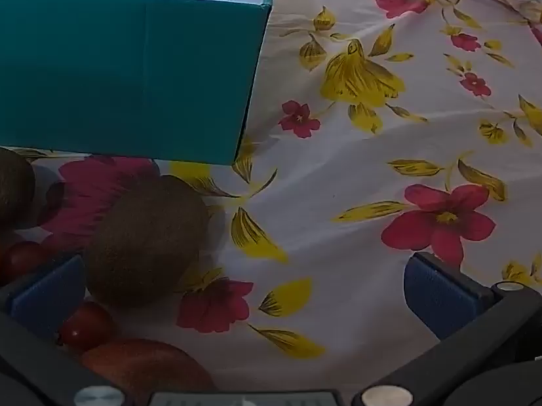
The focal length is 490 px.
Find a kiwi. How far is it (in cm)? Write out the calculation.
Position in the image: (147, 245)
Edge pixels: (103, 212), (184, 274)
Size in pixels = √((184 - 103)² + (274 - 212)²) = 102 px
Physical size ≈ 4.7 cm
Depth = focal length × physical size / size in pixels = 490 × 4.7 / 102 = 22.6 cm
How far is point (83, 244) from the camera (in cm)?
23.8
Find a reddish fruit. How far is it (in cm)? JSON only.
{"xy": [143, 363], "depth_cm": 16.3}
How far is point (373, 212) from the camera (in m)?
0.279
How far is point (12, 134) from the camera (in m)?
0.259
